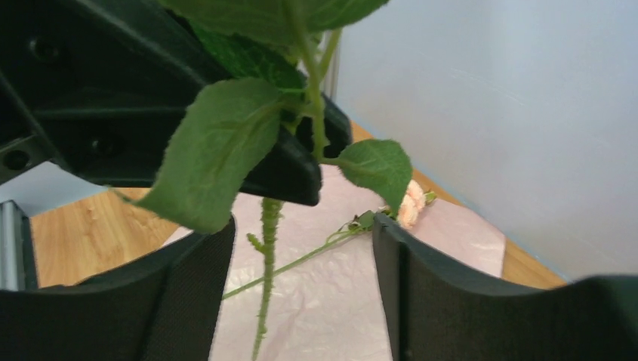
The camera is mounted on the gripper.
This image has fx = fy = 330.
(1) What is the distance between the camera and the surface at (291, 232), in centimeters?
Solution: 58.7 centimeters.
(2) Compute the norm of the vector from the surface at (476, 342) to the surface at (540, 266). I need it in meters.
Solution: 0.635 meters.
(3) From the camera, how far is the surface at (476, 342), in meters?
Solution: 0.057 meters.
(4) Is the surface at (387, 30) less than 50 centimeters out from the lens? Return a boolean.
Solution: False
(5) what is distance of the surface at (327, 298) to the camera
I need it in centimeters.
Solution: 50.2 centimeters.
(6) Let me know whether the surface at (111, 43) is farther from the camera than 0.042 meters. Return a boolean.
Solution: True
